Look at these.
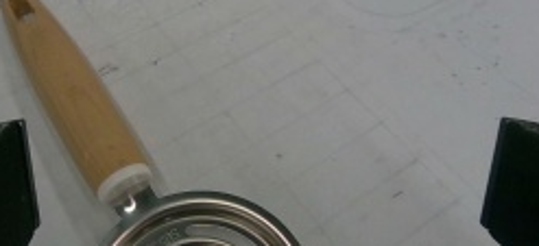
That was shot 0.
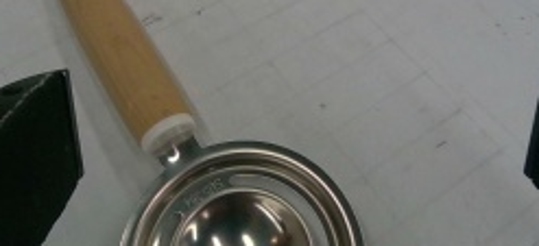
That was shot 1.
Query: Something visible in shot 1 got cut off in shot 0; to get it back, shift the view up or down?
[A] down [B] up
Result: A
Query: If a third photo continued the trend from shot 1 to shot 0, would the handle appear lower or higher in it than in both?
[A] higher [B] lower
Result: B
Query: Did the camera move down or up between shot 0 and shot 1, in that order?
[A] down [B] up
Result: A
